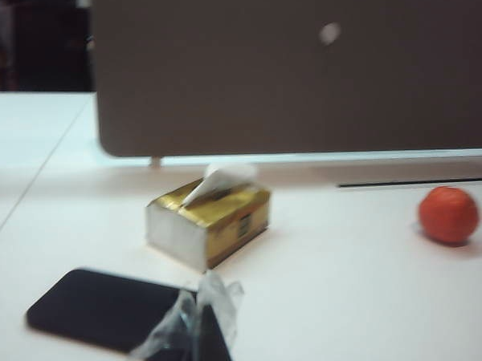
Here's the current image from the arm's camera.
Question: The gold tissue box at (201, 233): how far in front of the fingers, along the direction the hand points? Round it.
Answer: Around 25 cm.

